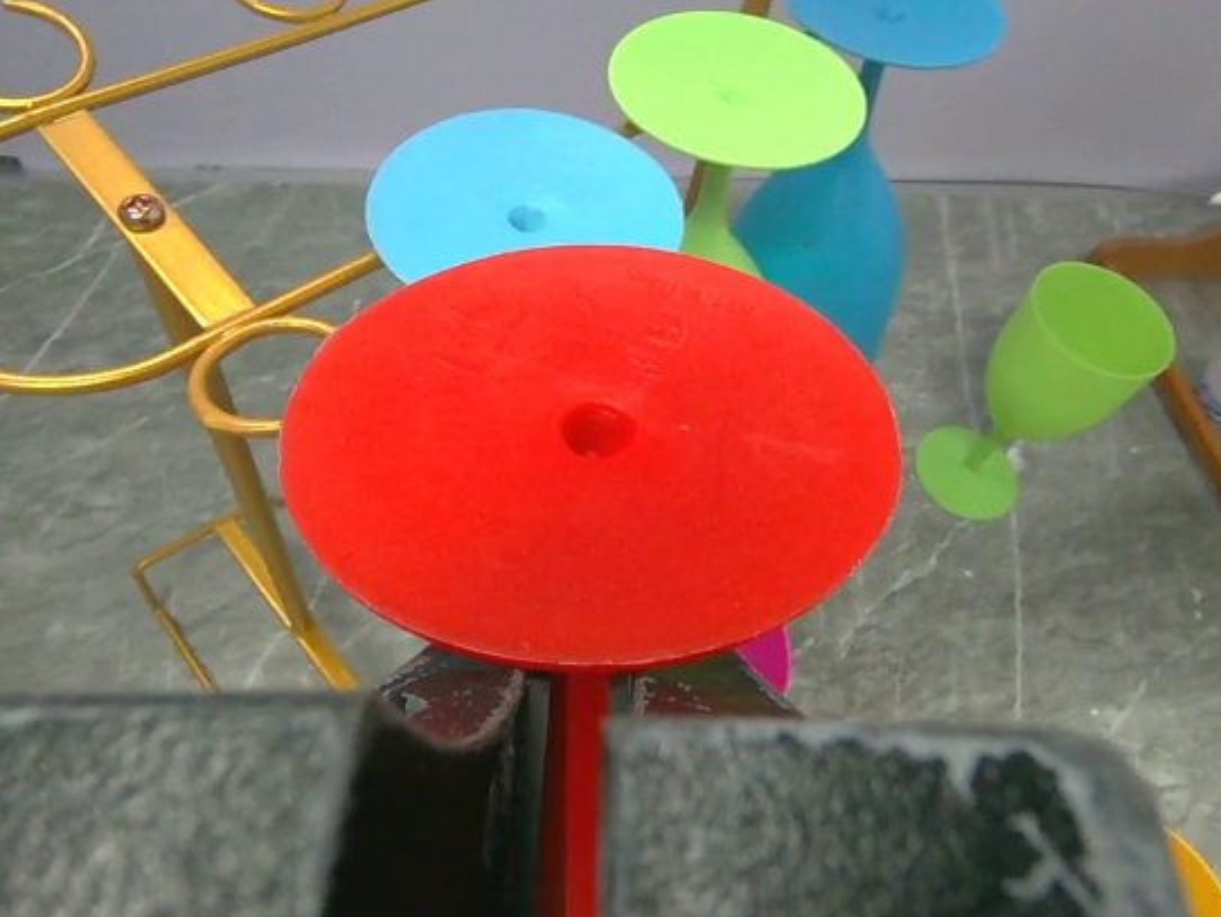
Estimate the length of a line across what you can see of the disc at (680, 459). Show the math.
Actual span ≈ 7.2 cm
Opposite edges: (282, 459), (899, 459)
Span in pixels = 899 − 282 = 617 px
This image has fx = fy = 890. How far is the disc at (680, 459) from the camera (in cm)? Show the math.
Depth = focal length × actual span / span in pixels = 890 × 7.2 / 617 = 10.4 cm
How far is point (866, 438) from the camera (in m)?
0.11
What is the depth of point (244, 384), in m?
0.56
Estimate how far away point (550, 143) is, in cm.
22.4
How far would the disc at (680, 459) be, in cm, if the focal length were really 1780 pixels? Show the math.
Depth = focal length × actual span / span in pixels = 1780 × 7.2 / 617 = 20.8 cm
